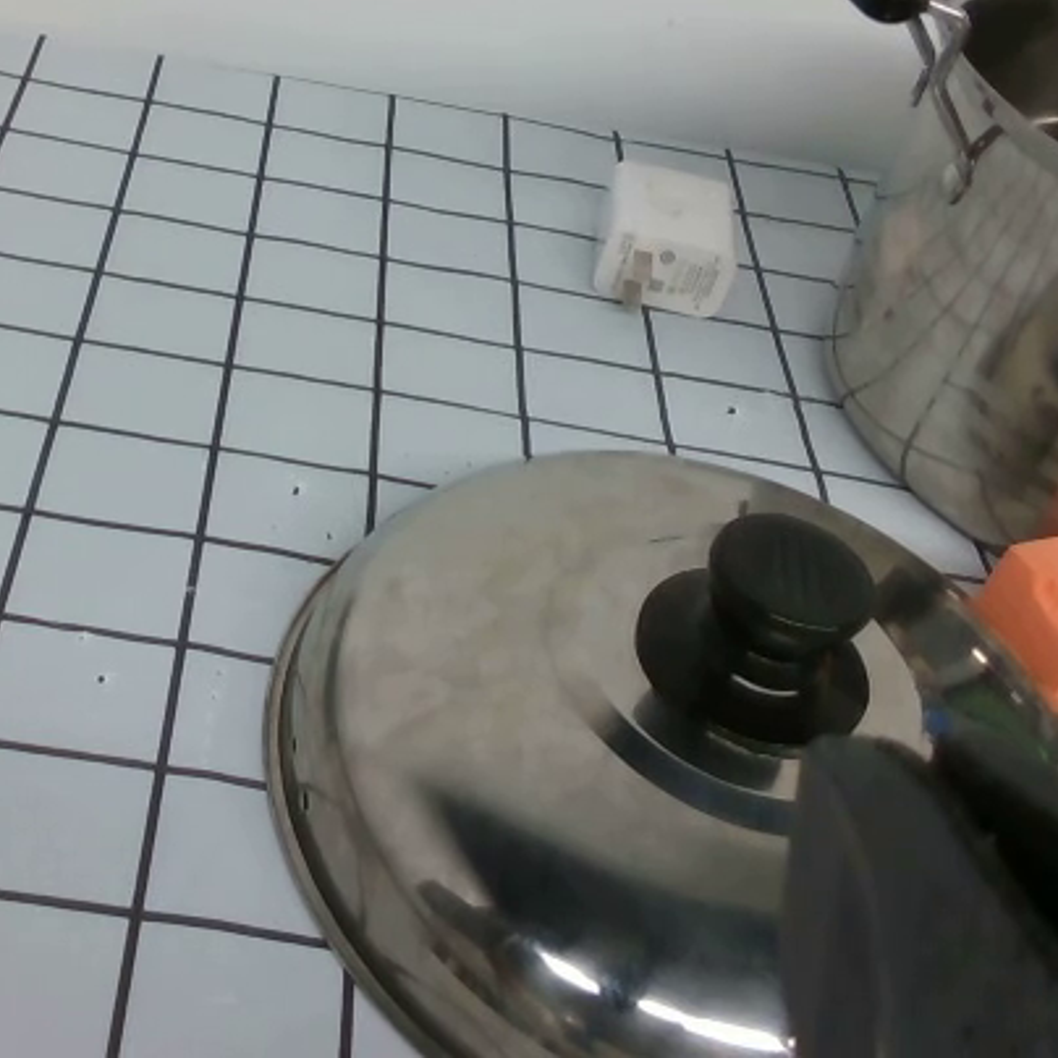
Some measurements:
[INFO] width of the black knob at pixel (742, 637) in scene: 4.8 centimetres
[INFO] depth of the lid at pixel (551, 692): 36.3 centimetres
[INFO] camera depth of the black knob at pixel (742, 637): 34.8 centimetres
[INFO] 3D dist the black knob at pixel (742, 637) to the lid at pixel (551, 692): 4.5 centimetres
